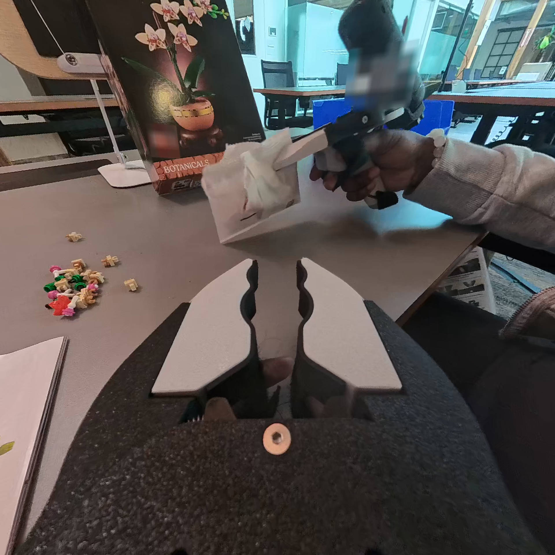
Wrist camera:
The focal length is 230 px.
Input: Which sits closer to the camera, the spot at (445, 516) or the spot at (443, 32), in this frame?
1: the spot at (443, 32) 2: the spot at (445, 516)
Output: 2
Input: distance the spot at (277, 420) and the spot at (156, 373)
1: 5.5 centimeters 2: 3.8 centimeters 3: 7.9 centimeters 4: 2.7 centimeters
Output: 2
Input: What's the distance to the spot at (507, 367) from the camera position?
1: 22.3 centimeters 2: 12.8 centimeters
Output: 1
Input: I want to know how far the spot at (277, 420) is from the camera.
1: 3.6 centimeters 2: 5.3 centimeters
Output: 2
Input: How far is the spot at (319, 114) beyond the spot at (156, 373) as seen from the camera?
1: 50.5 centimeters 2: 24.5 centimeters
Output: 1
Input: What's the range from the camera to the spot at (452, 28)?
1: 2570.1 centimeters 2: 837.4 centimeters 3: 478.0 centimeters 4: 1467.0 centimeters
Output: 3
